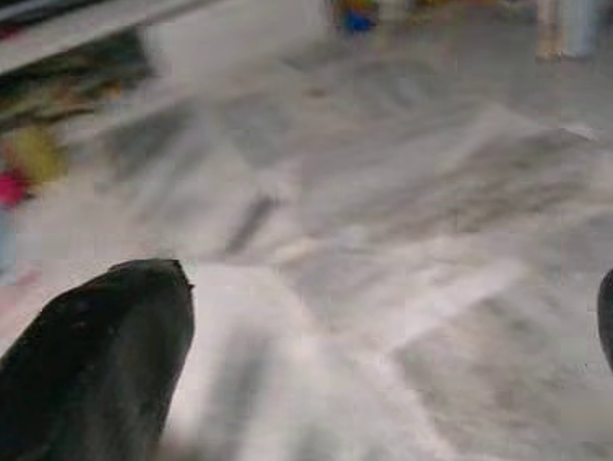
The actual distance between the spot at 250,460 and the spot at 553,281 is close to 0.58 metres.
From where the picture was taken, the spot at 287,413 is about 1.03 metres away.
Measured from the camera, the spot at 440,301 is 1.14 metres away.
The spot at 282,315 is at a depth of 1.20 metres.
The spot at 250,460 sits 0.98 metres from the camera.
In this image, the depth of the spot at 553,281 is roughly 1.11 metres.
